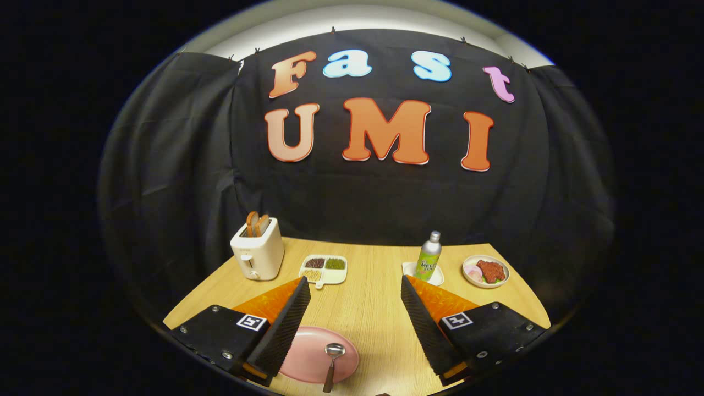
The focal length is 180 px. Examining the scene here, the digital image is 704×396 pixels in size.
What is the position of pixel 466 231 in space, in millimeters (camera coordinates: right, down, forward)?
(545, 148, 768)

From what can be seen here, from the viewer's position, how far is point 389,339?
302 mm

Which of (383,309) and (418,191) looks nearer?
(383,309)

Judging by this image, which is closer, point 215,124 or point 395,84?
point 395,84

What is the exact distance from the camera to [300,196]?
2.742ft

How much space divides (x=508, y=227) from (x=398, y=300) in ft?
2.526

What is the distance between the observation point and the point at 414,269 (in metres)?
0.573

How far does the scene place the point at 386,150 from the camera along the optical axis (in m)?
0.680

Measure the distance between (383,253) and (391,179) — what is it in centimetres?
35.0

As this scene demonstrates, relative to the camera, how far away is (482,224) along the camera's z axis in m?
0.741

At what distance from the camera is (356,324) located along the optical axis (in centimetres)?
35.6

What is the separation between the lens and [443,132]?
1.993 feet

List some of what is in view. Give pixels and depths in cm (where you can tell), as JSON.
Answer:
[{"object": "bottle", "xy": [428, 257], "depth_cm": 46.7}, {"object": "toaster", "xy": [257, 253], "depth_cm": 45.3}, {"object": "spoon", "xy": [334, 353]}, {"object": "pink plate", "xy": [308, 357]}, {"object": "divided dish", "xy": [324, 269], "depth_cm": 57.4}, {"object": "wooden table", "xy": [368, 308], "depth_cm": 41.6}]

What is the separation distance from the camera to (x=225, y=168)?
2.563 ft

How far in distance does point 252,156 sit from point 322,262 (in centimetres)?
69.7

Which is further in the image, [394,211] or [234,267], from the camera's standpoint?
[394,211]

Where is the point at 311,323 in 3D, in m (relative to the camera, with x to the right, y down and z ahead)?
(-0.114, 0.344, 0.352)

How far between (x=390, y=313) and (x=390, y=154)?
0.636m
